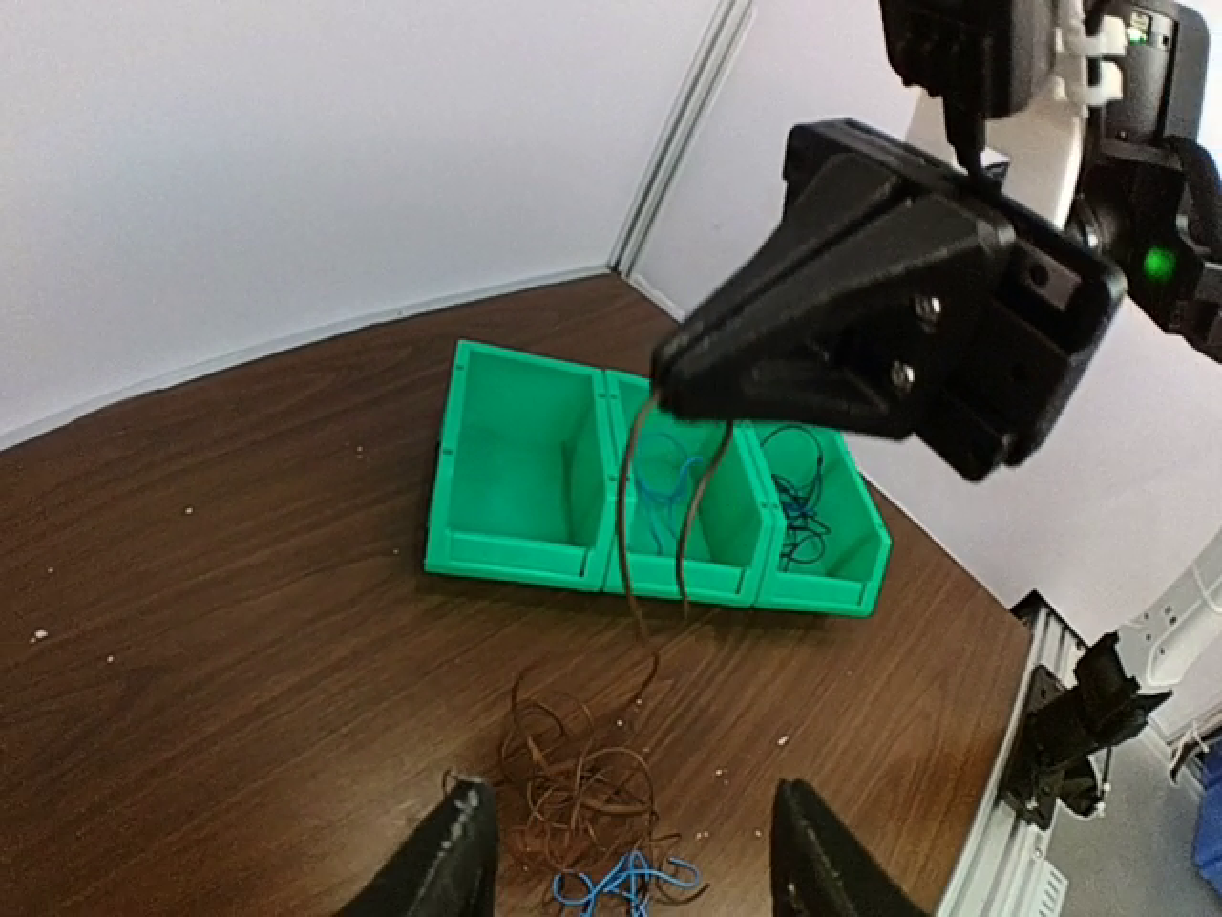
Query: What's the actual width across the green plastic bin located at column 527, row 469?
Result: 11.8 cm
